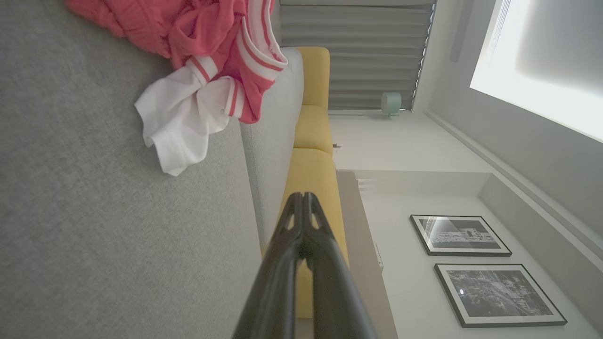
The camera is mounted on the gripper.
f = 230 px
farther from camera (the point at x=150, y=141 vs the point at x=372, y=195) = point at x=372, y=195
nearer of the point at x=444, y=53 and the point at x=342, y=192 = point at x=342, y=192
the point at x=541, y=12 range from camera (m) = 1.9
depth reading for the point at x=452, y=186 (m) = 2.2
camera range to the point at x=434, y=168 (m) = 2.2
